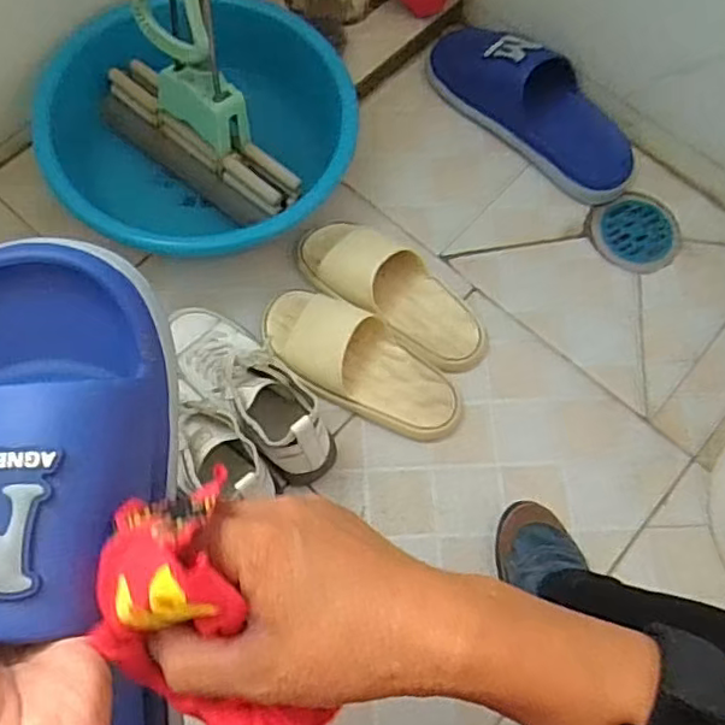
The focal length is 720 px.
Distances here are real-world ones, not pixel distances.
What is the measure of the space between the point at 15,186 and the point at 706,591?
0.910m

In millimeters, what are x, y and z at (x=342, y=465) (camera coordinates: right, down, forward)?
(-21, 110, 770)

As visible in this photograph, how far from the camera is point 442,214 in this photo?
905 mm

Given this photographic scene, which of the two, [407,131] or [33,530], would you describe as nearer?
[33,530]

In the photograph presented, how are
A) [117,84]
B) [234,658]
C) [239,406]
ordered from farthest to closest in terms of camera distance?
[117,84], [239,406], [234,658]

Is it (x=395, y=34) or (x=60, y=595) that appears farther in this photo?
(x=395, y=34)

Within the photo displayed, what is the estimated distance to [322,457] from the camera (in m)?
0.717

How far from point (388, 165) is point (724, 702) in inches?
30.76

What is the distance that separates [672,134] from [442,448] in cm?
57.4

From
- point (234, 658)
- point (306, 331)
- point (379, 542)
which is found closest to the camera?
point (234, 658)

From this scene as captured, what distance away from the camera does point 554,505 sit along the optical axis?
2.500 feet

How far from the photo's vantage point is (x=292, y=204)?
805 mm

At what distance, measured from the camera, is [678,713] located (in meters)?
0.228

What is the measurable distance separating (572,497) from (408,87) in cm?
56.1

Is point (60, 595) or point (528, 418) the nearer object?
point (60, 595)

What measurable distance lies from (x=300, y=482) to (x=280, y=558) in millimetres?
497

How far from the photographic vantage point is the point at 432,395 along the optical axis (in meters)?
0.789

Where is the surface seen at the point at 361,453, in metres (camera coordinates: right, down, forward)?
(-0.001, 0.098, 0.776)

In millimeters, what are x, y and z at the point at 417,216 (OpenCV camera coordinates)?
(69, -183, 905)

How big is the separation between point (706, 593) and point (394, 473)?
1.111 ft

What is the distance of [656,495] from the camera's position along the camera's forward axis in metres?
0.764

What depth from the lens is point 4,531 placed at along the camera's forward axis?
25.6 cm

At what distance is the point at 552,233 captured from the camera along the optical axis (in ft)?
3.030
